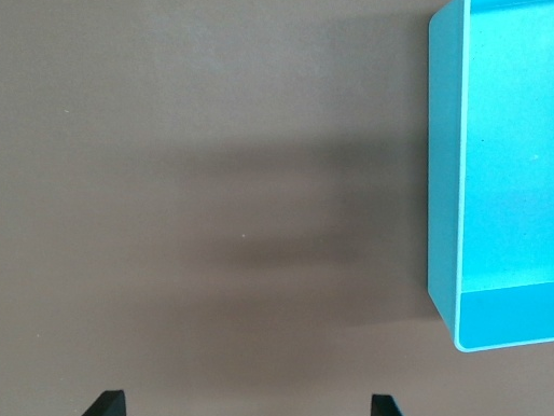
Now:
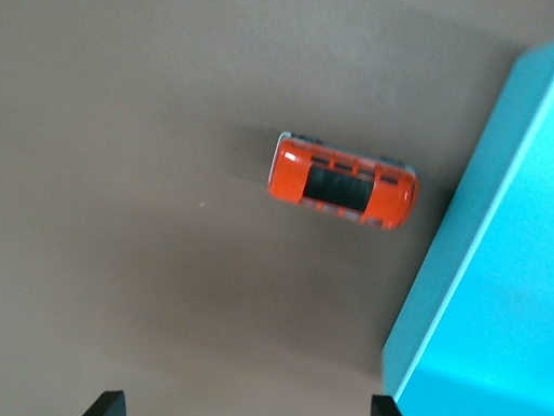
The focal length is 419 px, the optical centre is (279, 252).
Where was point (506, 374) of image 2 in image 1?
[534, 265]
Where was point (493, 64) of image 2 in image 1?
[413, 34]
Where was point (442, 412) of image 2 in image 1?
[498, 314]
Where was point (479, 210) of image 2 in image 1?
[454, 143]
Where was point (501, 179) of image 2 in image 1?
[461, 113]
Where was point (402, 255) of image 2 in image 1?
[410, 207]
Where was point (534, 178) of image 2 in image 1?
[482, 103]
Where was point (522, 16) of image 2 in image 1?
out of view
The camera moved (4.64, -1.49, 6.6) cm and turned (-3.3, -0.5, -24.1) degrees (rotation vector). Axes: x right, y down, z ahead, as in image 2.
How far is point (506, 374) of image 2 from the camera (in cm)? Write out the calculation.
Same point in image 1: (534, 265)
Lens distortion: small
With the camera's turn undone = (534, 265) rotated by (3.3, 0.5, 24.1) degrees = (514, 345)
Shift in y = 345 - 374 = -29 px
Pixels from centre = 345 - 252 = 93 px
Depth = (focal length · move down - pixels from centre · move ahead) / shift = (419 · (-1.49) - 93 · 6.6) / (-29) = (-624.31 - 613.8) / (-29) = -1238.11 / (-29) = 42.7 cm
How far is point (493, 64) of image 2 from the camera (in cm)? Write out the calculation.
Same point in image 1: (413, 34)
Lens distortion: small
With the camera's turn undone = (413, 34) rotated by (3.3, 0.5, 24.1) degrees = (506, 80)
Shift in y = 80 - 64 = 16 px
Pixels from centre = 80 - 252 = -172 px
Depth = (focal length · move down - pixels from centre · move ahead) / shift = (419 · (-1.49) - (-172) · 6.6) / 16 = (-624.31 - (-1135.2)) / 16 = 510.89 / 16 = 31.9 cm
